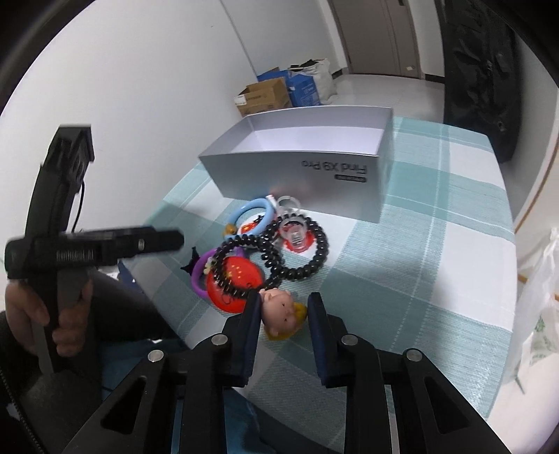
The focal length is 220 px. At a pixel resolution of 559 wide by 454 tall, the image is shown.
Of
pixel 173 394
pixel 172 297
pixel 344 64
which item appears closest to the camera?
pixel 173 394

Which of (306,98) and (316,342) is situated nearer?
(316,342)

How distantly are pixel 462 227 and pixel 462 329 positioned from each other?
83 mm

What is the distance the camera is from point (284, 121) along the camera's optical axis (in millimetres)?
229

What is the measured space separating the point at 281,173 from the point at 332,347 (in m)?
0.14

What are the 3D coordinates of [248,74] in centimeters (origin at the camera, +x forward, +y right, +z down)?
(103.8, -23.6, -105.8)

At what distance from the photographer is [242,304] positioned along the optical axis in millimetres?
141

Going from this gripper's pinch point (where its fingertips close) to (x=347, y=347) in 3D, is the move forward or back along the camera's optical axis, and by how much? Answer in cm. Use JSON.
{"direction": "back", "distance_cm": 5.9}

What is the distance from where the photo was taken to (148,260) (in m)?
0.22

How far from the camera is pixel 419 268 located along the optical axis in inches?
5.03

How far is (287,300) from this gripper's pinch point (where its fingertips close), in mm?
20

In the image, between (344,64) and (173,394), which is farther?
(344,64)

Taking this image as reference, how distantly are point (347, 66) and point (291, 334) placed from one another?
8.840ft

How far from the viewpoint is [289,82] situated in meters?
1.02

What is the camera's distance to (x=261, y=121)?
0.24 meters

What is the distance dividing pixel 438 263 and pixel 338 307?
78 mm

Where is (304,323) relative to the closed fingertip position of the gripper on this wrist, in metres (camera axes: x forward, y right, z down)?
(0.002, 0.010, 0.016)

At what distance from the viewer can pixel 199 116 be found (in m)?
0.93

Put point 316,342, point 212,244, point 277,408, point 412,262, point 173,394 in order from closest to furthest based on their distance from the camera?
point 173,394
point 316,342
point 277,408
point 412,262
point 212,244

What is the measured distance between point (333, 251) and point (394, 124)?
232 millimetres

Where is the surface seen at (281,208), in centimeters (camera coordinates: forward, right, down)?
(18.0, -0.4, -2.8)

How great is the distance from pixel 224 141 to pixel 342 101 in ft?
4.98

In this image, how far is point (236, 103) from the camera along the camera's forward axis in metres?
1.00

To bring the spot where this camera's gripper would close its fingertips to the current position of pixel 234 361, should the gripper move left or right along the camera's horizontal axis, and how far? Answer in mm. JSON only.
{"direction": "left", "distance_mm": 19}

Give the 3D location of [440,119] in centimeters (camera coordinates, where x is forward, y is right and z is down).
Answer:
(90.9, 95.0, -75.6)

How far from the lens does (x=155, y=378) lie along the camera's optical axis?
48mm

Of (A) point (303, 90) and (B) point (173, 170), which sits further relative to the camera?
(A) point (303, 90)
